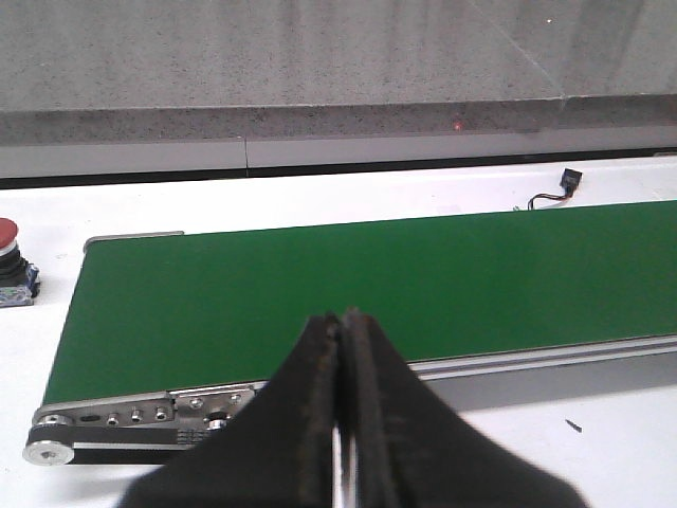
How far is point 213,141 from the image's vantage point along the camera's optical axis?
58.4 cm

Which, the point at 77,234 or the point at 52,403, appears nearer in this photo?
the point at 52,403

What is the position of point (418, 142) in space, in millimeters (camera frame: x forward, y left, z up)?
(634, -96, 108)

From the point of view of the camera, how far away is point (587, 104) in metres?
0.62

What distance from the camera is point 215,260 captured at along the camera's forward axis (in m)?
0.41

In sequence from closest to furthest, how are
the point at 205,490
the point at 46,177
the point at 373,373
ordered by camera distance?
1. the point at 205,490
2. the point at 373,373
3. the point at 46,177

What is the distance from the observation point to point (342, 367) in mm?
107

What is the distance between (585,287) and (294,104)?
0.34m

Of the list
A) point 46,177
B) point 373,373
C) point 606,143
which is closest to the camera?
point 373,373

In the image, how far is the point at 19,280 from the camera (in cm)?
44.4

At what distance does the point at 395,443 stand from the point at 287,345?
298 mm

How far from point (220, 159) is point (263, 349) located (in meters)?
0.32

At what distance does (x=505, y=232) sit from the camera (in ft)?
1.50

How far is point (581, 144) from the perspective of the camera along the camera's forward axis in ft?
2.23

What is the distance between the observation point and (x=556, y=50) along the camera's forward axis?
2.359 ft

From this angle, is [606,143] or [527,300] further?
[606,143]

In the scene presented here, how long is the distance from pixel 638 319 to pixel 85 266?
42.1cm

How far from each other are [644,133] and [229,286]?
58.9 cm

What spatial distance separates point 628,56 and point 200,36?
581mm

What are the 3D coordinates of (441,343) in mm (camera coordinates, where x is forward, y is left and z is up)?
(364, -72, -79)

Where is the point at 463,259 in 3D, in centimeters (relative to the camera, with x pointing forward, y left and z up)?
(42.8, -10.3, -2.4)

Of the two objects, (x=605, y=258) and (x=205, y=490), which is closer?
(x=205, y=490)

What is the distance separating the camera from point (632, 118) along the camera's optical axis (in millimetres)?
648
